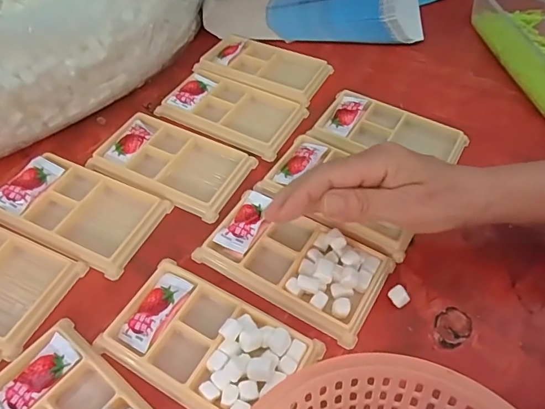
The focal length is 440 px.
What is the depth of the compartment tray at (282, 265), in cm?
33.3
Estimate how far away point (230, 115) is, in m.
0.441
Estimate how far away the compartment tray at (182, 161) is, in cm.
40.4
